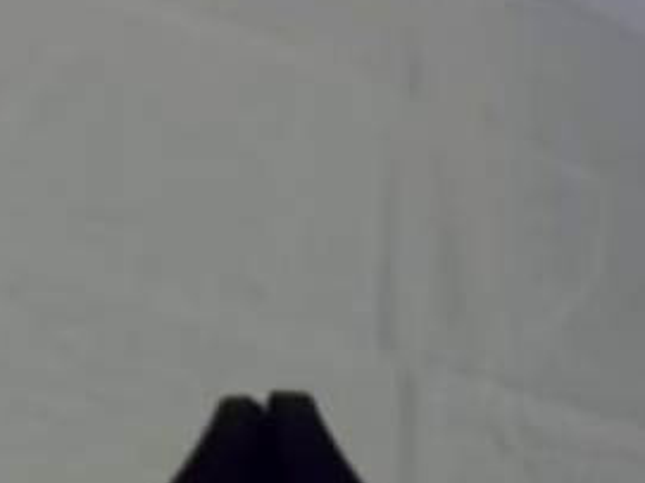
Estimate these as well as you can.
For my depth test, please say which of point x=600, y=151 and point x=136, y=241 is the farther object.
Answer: point x=600, y=151
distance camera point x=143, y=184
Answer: about 0.381 m
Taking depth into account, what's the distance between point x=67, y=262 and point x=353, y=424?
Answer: about 0.123 m
